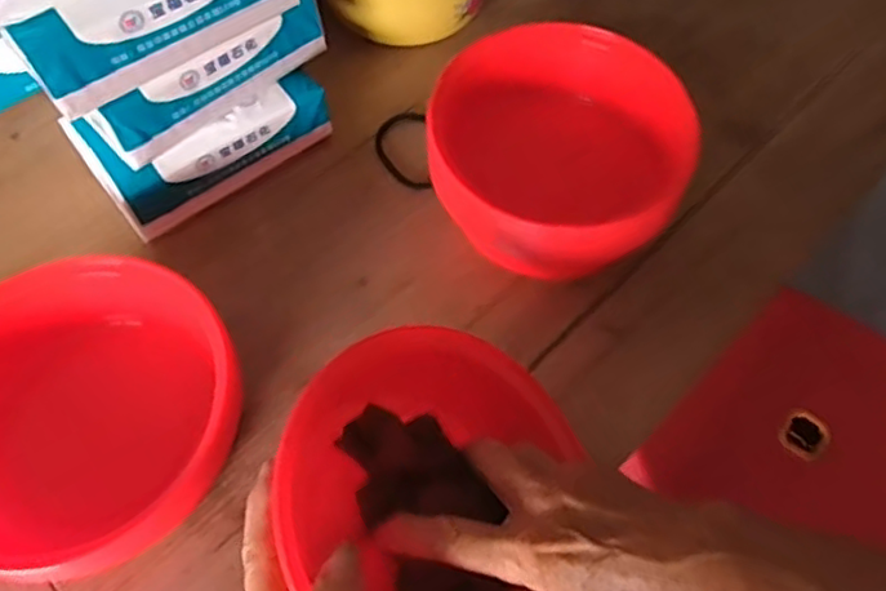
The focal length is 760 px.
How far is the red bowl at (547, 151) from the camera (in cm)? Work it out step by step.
Opposite edges: (427, 151), (700, 151)
Real size ≈ 18.4 cm
Size in pixels = 700 - 427 = 273 px
Distance from the camera = focal length * real size / size in pixels = 760 * 18.4 / 273 = 51.2 cm
